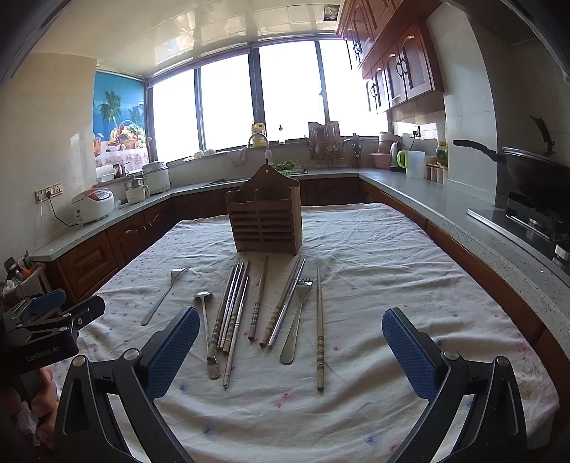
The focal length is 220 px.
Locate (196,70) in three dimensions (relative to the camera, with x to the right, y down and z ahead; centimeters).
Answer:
(-103.1, -192.9, 169.5)

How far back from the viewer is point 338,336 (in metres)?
0.240

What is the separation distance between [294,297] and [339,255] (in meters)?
0.154

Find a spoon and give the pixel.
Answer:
(204, 296)

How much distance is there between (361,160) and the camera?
1700mm

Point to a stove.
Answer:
(532, 218)

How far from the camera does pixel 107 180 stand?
1.328 meters

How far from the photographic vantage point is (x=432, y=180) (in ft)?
3.148

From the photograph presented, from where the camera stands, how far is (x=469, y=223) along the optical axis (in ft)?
1.239

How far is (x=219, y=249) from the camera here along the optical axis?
0.520 m

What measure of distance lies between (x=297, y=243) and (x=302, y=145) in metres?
1.613

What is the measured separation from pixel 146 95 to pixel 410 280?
118.40 inches

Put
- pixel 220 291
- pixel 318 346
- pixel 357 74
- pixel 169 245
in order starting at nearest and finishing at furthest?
1. pixel 318 346
2. pixel 220 291
3. pixel 169 245
4. pixel 357 74

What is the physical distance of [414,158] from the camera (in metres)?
1.010

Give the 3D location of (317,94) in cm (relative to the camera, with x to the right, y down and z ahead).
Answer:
(27.3, -148.5, 178.7)

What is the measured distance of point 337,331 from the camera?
0.247 meters

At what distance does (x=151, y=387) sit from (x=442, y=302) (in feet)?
1.108

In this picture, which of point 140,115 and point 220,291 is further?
point 140,115

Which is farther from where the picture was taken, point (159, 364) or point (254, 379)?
point (254, 379)

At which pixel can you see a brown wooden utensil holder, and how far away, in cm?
[265,221], 44.4 cm
